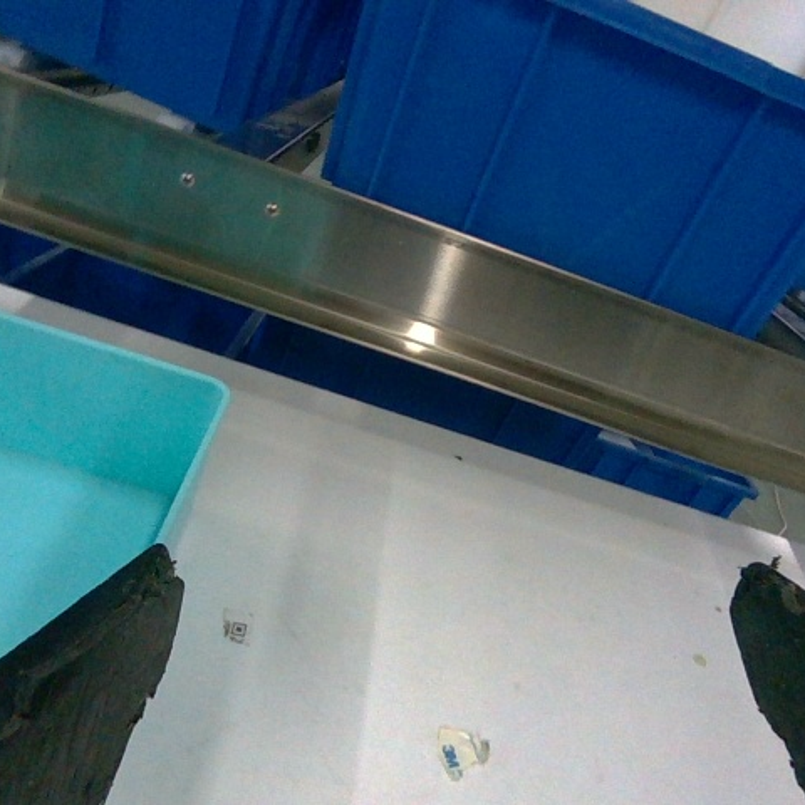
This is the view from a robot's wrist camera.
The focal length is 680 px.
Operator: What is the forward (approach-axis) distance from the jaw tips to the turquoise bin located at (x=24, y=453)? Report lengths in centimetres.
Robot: 26.4 cm along the approach axis.
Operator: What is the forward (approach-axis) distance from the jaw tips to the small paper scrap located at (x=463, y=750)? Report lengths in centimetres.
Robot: 14.9 cm along the approach axis.
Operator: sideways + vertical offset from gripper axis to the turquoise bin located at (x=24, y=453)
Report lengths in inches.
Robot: Move the gripper 9.5 in left and 6.1 in down.
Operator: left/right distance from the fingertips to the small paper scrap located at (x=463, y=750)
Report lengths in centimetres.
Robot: Close to 2.5 cm right.
